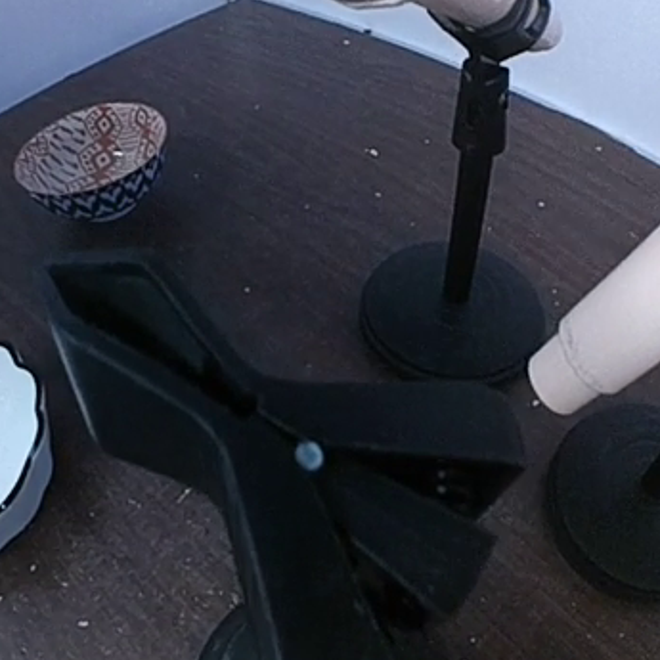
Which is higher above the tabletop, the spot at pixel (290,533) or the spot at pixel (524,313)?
The spot at pixel (290,533).
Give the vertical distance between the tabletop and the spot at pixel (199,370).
Approximately 227 mm.
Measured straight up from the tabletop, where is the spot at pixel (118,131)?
Approximately 36 mm.
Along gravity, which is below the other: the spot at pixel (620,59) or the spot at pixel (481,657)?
The spot at pixel (481,657).
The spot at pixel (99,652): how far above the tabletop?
Approximately 0 mm.
